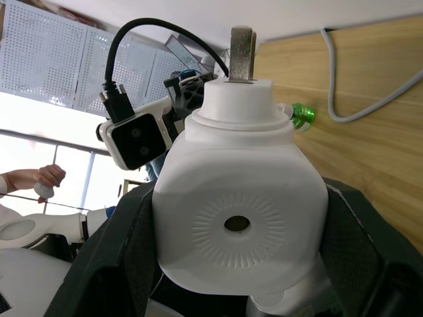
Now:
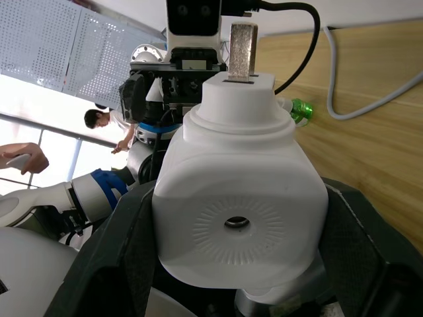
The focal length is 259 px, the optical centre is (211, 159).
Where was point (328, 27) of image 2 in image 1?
[325, 29]
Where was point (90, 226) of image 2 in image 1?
hidden
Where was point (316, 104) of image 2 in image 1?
[318, 107]
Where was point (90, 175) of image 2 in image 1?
moved
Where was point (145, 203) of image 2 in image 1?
on the gripper
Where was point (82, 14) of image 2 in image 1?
[88, 33]
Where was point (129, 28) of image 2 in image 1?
[134, 43]
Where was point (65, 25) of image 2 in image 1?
[72, 44]
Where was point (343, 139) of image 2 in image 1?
[346, 142]
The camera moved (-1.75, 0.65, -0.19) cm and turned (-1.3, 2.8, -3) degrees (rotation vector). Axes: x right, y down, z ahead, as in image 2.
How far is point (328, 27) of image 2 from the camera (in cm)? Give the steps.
Match in image 1: (325, 29)
Lens distortion: small
Corrected for the turn = (325, 29) rotated by (1.3, -2.8, 3) degrees = (318, 30)
Parallax in x = 318 - 328 = -10 px
Pixels from centre = 318 - 211 = 107 px
Depth = (focal length × move right - pixels from centre × move ahead) / parallax = (259 × (-1.75) - 107 × (-0.19)) / (-10) = (-453.25 - (-20.33)) / (-10) = -432.92 / (-10) = 43.3 cm
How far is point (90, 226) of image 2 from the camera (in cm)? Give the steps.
Match in image 1: hidden, so can't triangulate
Depth by eye ≈ 32.6 cm
